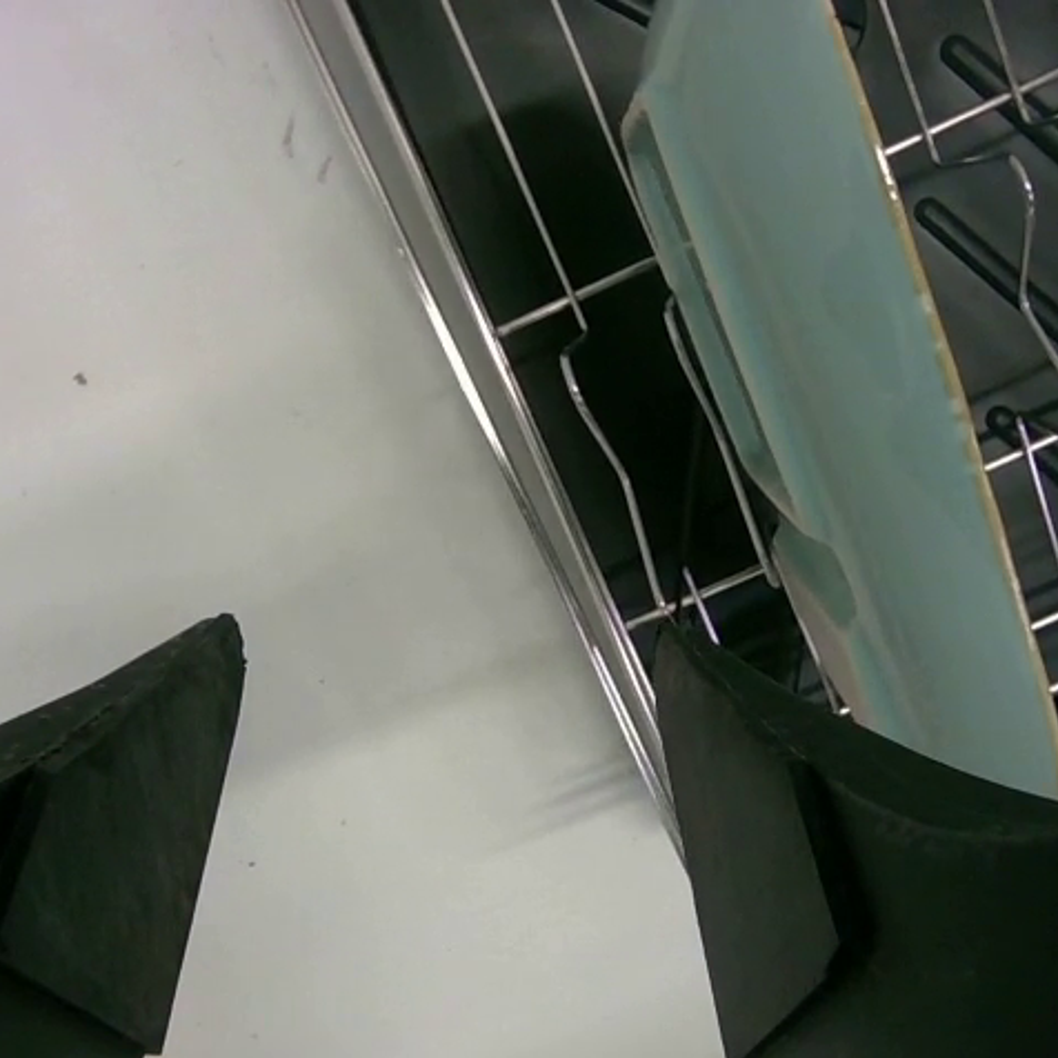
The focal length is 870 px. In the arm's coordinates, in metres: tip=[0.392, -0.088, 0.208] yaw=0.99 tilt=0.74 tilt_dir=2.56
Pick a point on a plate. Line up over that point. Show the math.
Plate: at (767, 190)
Going straight down, the gripper lands at: (466, 518)
Gap right in the picture ≈ 0.058 m
Gap up in the picture ≈ 0.079 m
Picture right, in the arm's axes = (cos(yaw), sin(yaw)) = (cos(0.99), sin(0.99)) = (0.549, 0.836)
Picture up, in the arm's axes = (-sin(yaw), cos(yaw)) = (-0.836, 0.549)
Move = gap right × picture right + gap up × picture up = 0.058 × (0.549, 0.836) + 0.079 × (-0.836, 0.549) = (-0.034, 0.092) m
New position = tip + move = (0.392, -0.088) + (-0.034, 0.092) = (0.358, 0.004) m
Distance to move = √((-0.034)² + 0.092²) = 0.098 m
Lined up to begin with (within 0.02 m)? 0.098 ≥ 0.02, so no
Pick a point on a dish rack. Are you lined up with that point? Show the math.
Dish rack: at (1034, 143)
Going straight down, the gripper lands at: (466, 518)
Gap right in the picture ≈ 0.199 m
Gap up in the picture ≈ 0.133 m
Picture right, in the arm's axes = (cos(yaw), sin(yaw)) = (cos(0.99), sin(0.99)) = (0.549, 0.836)
Picture up, in the arm's axes = (-sin(yaw), cos(yaw)) = (-0.836, 0.549)
Move = gap right × picture right + gap up × picture up = 0.199 × (0.549, 0.836) + 0.133 × (-0.836, 0.549) = (-0.002, 0.239) m
New position = tip + move = (0.392, -0.088) + (-0.002, 0.239) = (0.390, 0.151) m
Distance to move = √((-0.002)² + 0.239²) = 0.239 m
Lined up (within 0.02 m)? 0.239 ≥ 0.02, so no
